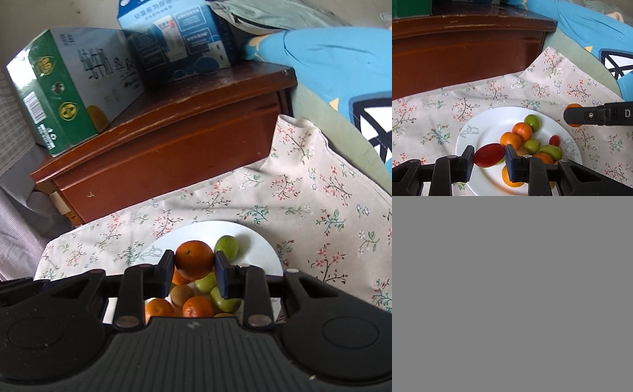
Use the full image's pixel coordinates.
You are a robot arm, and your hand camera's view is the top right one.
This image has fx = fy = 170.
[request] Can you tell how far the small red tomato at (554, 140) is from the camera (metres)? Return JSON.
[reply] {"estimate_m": 0.283}
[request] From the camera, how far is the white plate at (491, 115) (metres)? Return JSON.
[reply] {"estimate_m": 0.311}
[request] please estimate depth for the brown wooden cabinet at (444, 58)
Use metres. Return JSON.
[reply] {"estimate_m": 0.308}
